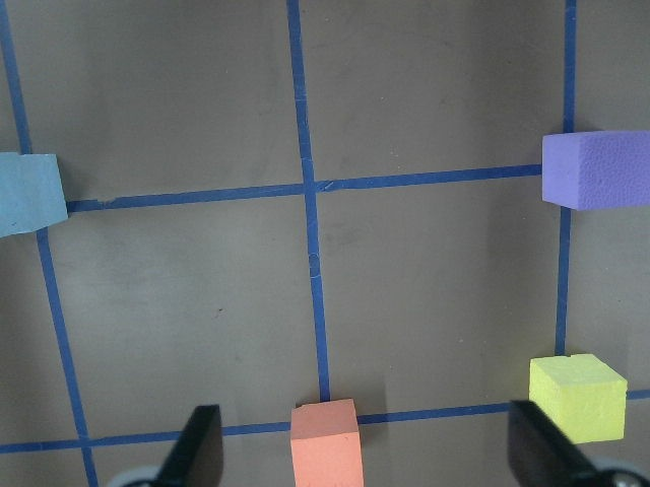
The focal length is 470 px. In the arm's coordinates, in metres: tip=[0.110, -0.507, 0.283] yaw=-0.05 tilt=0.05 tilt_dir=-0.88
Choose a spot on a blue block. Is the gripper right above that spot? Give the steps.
Blue block: at (33, 202)
Where the gripper would land: (331, 261)
Error right in the image: about -0.240 m
Error up in the image: about 0.065 m
Image right, in the arm's axes = (cos(yaw), sin(yaw)) = (cos(-0.05), sin(-0.05)) = (0.999, -0.050)
Image up, in the arm's axes = (-sin(yaw), cos(yaw)) = (0.050, 0.999)
Move = error right * image right + error up * image up = -0.240 * (0.999, -0.050) + 0.065 * (0.050, 0.999) = (-0.237, 0.077) m
Goal = tip + move = (0.110, -0.507) + (-0.237, 0.077) = (-0.127, -0.430) m
Length of the move = sqrt((-0.237)^2 + 0.077^2) = 0.249 m
Lined up (within 0.02 m)? 0.249 >= 0.02, so no
